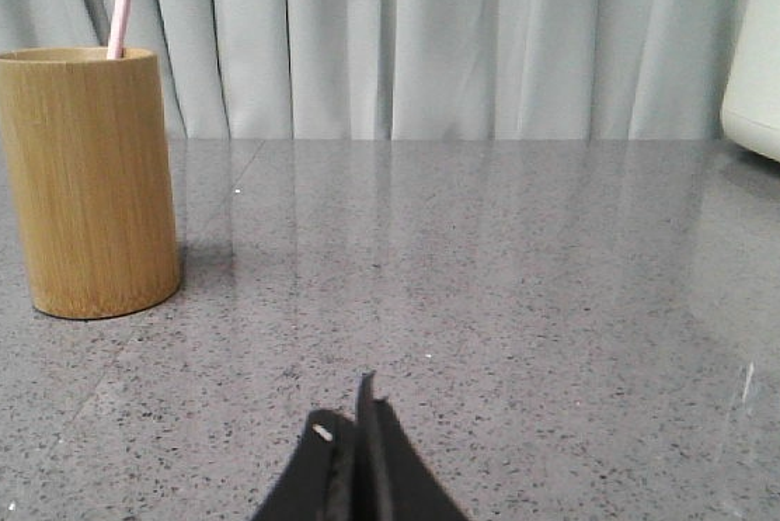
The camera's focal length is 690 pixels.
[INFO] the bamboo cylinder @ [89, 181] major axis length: 14.9 cm.
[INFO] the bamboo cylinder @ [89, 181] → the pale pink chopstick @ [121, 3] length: 11.3 cm.
